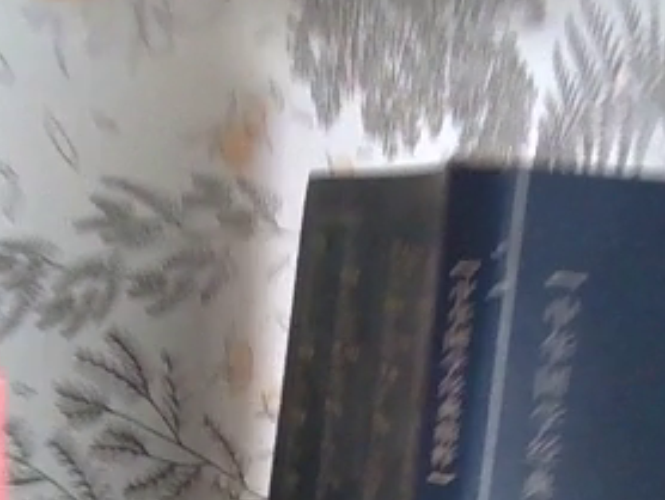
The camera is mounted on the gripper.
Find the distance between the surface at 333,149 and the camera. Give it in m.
Roughly 0.295 meters.
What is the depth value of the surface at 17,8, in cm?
Roughly 21.3 centimeters.
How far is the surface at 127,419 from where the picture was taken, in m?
Roughly 0.236 meters.
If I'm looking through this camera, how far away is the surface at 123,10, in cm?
Roughly 23.5 centimeters.
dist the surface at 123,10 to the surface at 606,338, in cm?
Roughly 14.9 centimeters.
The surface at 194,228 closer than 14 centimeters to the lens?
Nope.
